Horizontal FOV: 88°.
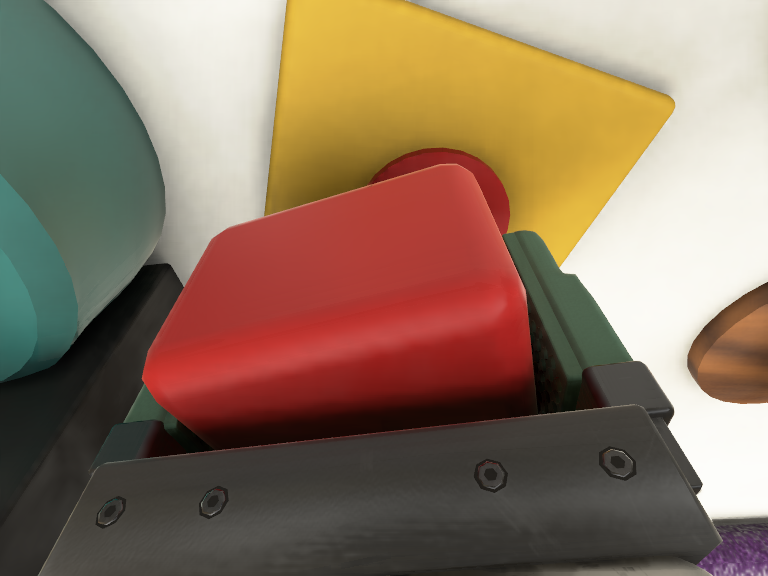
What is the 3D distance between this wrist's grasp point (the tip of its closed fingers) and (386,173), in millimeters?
46

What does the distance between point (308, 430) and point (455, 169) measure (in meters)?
0.066

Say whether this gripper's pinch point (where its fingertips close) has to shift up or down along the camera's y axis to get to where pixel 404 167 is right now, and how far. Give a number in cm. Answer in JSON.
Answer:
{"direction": "up", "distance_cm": 4.6}

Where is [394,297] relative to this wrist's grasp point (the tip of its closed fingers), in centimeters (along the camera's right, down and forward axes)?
(0.4, -0.2, -6.6)

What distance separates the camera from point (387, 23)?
0.114 m

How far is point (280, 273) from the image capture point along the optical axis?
8.0 centimetres

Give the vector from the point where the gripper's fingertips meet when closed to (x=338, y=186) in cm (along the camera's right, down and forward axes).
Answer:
(-1.5, -4.2, 1.6)

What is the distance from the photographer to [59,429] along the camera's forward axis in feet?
0.392

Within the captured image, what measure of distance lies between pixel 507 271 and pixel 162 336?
6.6cm

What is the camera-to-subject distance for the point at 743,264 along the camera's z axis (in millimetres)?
187

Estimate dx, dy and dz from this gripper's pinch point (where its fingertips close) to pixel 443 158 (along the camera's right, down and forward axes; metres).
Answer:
(0.023, -0.049, 0.005)

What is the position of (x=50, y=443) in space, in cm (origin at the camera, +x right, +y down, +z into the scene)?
(-9.8, 4.6, 11.6)

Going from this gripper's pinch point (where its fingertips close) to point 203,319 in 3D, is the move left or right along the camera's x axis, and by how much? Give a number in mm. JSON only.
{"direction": "left", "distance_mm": 33}

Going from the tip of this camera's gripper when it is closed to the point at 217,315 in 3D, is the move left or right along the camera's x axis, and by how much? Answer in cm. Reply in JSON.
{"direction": "left", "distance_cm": 3.0}

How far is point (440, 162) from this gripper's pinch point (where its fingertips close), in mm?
53

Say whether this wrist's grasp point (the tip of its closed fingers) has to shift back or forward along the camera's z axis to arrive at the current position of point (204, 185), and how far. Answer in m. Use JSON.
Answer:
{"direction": "forward", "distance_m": 0.026}

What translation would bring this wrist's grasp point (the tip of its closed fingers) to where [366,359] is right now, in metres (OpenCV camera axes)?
(-0.001, 0.008, -0.065)

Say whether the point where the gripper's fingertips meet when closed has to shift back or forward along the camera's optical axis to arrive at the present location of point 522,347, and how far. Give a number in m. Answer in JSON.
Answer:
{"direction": "back", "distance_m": 0.063}

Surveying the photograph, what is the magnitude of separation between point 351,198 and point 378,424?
0.052 meters

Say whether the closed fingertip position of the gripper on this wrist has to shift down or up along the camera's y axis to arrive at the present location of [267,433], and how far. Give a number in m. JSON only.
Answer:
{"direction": "down", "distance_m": 0.026}
